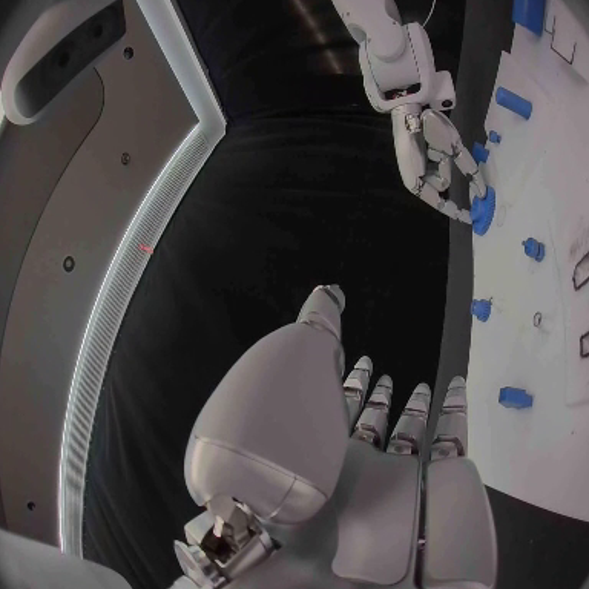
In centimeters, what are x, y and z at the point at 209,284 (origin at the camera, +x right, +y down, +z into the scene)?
(-36.2, -3.7, 86.0)

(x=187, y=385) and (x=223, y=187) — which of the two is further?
(x=223, y=187)

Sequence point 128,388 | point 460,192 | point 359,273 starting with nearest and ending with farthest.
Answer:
point 460,192 < point 359,273 < point 128,388

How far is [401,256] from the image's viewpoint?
63.8 centimetres

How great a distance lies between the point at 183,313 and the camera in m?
0.85

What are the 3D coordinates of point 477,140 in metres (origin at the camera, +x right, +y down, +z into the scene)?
(0.313, -0.226, 0.243)

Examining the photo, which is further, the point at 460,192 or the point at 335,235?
the point at 335,235

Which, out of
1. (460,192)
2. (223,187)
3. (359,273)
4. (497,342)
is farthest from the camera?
(223,187)

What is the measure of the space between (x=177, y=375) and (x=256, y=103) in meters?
1.44

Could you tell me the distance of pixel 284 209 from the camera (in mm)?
867

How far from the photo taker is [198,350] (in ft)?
2.45

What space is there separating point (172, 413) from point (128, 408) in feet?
1.19

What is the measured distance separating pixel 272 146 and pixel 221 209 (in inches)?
16.45

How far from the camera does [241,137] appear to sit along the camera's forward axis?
1.34m

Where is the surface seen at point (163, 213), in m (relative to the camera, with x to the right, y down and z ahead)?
(-0.891, -0.445, 1.246)

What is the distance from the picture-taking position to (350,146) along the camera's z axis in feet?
2.89

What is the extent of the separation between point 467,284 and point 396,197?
580 millimetres

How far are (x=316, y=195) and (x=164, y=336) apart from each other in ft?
2.71

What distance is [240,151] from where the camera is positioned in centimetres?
124.7

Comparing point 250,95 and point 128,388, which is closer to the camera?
point 128,388

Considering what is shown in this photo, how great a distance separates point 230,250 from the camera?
0.89 meters

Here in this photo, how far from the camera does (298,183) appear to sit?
35.48 inches

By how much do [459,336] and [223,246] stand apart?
2.979ft
